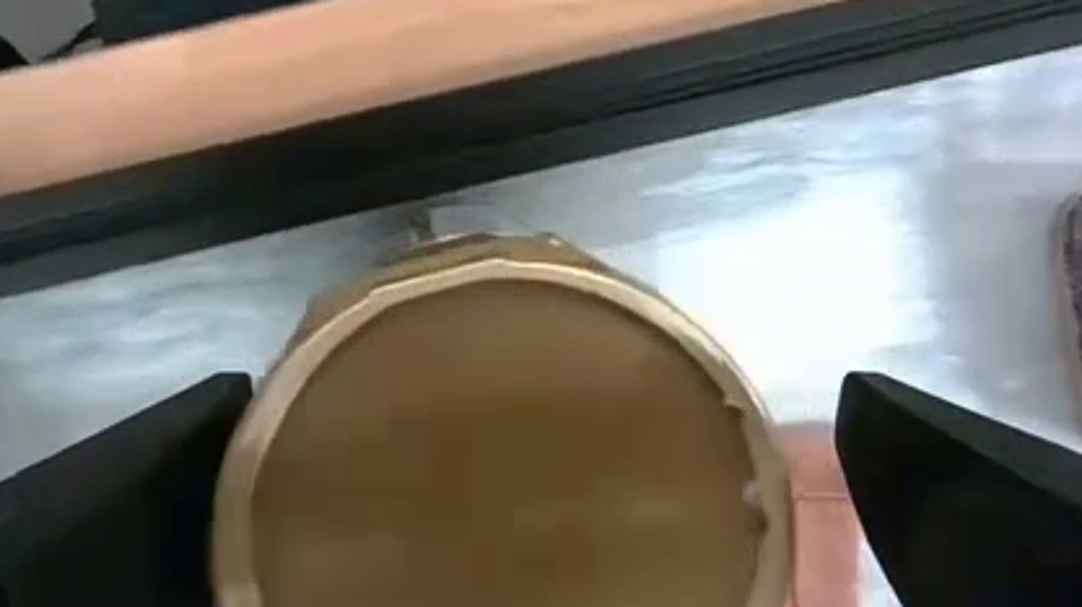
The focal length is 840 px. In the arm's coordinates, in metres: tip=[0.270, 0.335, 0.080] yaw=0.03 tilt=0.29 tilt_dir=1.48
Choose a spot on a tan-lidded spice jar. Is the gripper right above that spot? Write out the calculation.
Tan-lidded spice jar: at (499, 481)
Going straight down, the gripper lands at: (556, 416)
Offset right in the picture: about -0.008 m
Offset up in the picture: about -0.001 m
Picture right, in the arm's axes = (cos(yaw), sin(yaw)) = (cos(0.03), sin(0.03)) = (1.000, 0.030)
Picture up, in the arm's axes = (-sin(yaw), cos(yaw)) = (-0.030, 1.000)
Move = offset right * picture right + offset up * picture up = -0.008 * (1.000, 0.030) + (-0.001) * (-0.030, 1.000) = (-0.008, -0.001) m
New position = tip + move = (0.270, 0.335) + (-0.008, -0.001) = (0.262, 0.334) m
Length of the move = sqrt((-0.008)^2 + (-0.001)^2) = 0.008 m
Lined up (within 0.02 m)? 0.008 < 0.02, so yes
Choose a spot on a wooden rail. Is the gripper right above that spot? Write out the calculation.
Wooden rail: at (424, 32)
Going straight down, the gripper lands at: (556, 416)
Offset right in the picture: about -0.018 m
Offset up in the picture: about 0.065 m
Picture right, in the arm's axes = (cos(yaw), sin(yaw)) = (cos(0.03), sin(0.03)) = (1.000, 0.030)
Picture up, in the arm's axes = (-sin(yaw), cos(yaw)) = (-0.030, 1.000)
Move = offset right * picture right + offset up * picture up = -0.018 * (1.000, 0.030) + 0.065 * (-0.030, 1.000) = (-0.020, 0.064) m
New position = tip + move = (0.270, 0.335) + (-0.020, 0.064) = (0.250, 0.399) m
Length of the move = sqrt((-0.020)^2 + 0.064^2) = 0.067 m
Lined up (within 0.02 m)? 0.067 >= 0.02, so no
